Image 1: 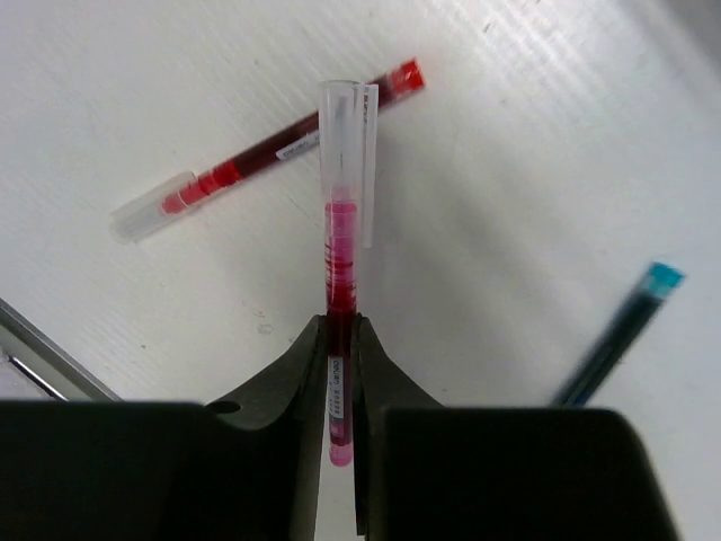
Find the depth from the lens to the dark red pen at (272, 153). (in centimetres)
16.5 cm or so.

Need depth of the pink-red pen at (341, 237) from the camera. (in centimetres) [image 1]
Maybe 12.3 cm.

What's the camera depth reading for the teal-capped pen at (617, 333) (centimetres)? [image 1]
17.2 cm or so.

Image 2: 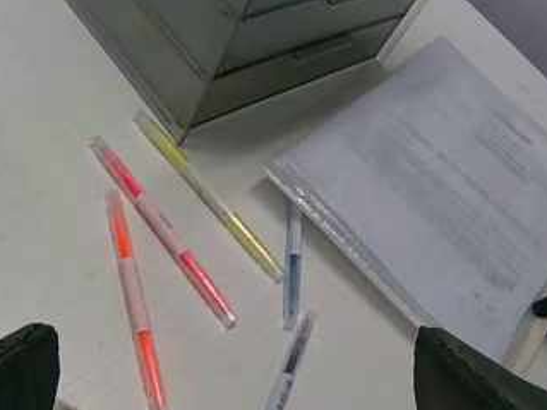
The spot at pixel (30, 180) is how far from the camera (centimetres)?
41.3 cm from the camera.

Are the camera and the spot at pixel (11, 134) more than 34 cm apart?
yes

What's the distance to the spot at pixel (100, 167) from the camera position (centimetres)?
Roughly 44.1 cm.

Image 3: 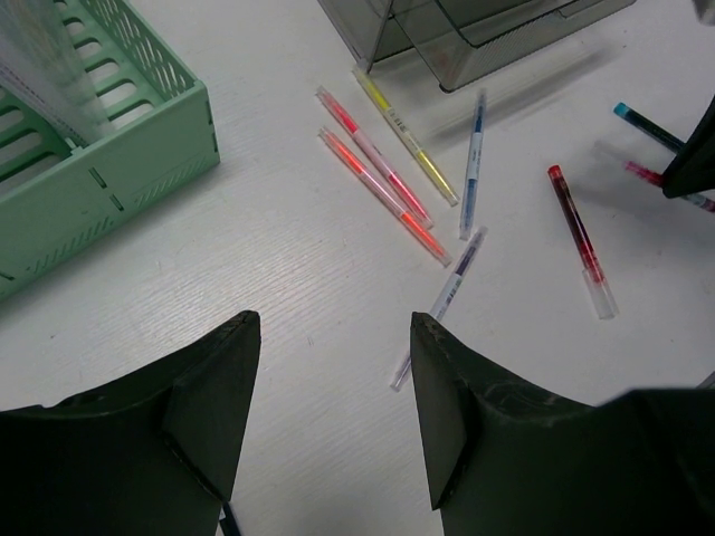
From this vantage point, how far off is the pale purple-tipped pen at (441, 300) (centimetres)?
Approximately 34.4 cm.

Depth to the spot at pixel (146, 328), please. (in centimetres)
30.4 cm, roughly.

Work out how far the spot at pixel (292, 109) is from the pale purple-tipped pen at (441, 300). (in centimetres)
20.3 cm

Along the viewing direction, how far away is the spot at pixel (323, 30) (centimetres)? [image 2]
Somewhere near 50.8 cm.

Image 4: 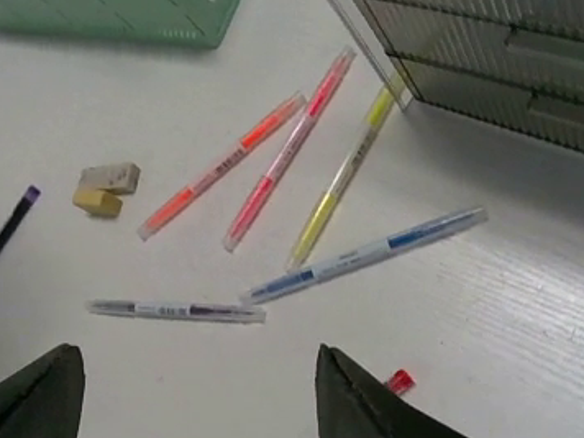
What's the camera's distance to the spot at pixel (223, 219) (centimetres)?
Approximately 44.2 cm.

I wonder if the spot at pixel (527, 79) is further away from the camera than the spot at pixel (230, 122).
no

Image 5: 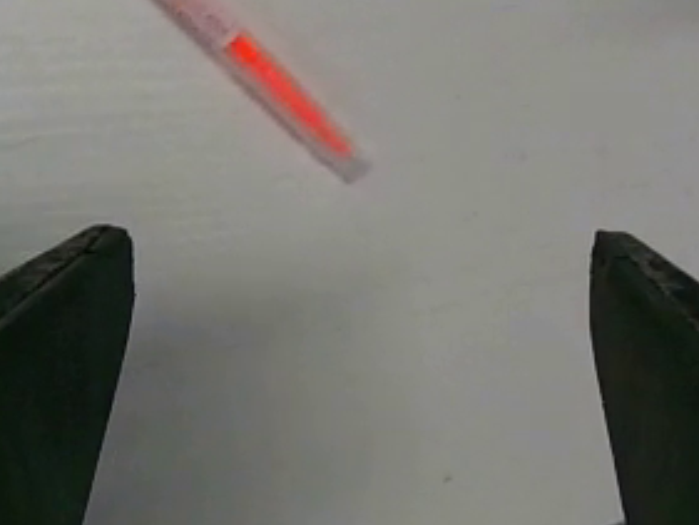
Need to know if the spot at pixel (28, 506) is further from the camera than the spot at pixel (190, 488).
no

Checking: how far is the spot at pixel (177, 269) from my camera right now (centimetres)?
Looks like 26.0 cm.

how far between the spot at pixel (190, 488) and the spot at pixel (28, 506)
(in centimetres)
approx 16.5 cm

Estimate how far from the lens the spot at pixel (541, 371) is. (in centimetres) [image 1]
18.7 cm.

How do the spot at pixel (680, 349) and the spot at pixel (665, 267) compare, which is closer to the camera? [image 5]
The spot at pixel (680, 349) is closer.

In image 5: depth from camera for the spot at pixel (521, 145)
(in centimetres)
The camera is 29.6 cm from the spot at pixel (521, 145).

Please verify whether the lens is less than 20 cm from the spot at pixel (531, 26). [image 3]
no

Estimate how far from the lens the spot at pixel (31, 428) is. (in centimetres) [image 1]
3.3 cm, roughly.

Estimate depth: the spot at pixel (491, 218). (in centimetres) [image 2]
It's roughly 57.8 cm from the lens.

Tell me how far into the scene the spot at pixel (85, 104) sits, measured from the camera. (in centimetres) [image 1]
I'd estimate 17.6 cm.

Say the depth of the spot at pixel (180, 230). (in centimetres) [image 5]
Its depth is about 25.7 cm.

